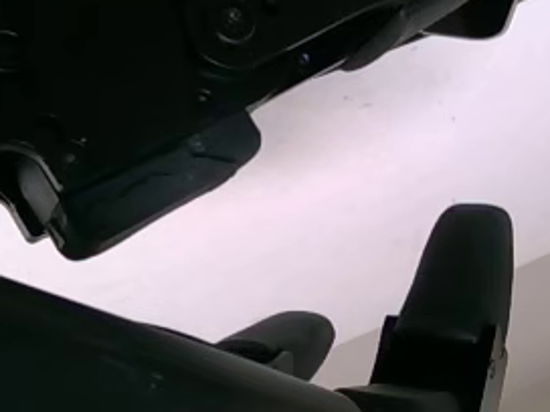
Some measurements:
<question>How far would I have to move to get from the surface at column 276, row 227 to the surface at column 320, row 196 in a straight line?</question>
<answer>Approximately 1.1 inches.</answer>
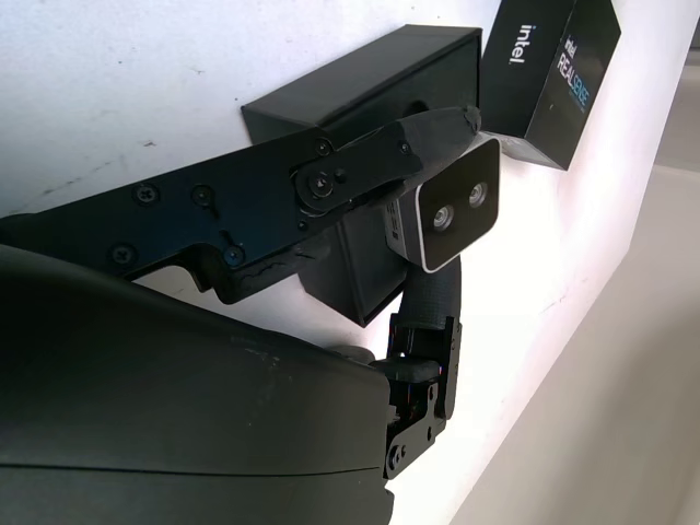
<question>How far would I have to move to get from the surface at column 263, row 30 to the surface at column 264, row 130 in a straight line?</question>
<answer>Approximately 1.3 inches.</answer>
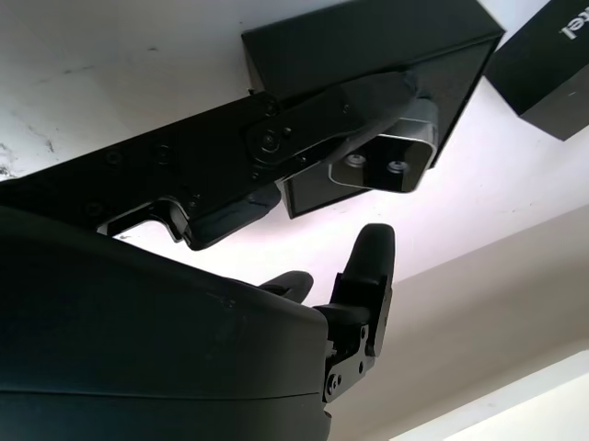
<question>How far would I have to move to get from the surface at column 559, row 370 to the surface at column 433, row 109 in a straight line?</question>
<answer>Approximately 36.8 inches.</answer>
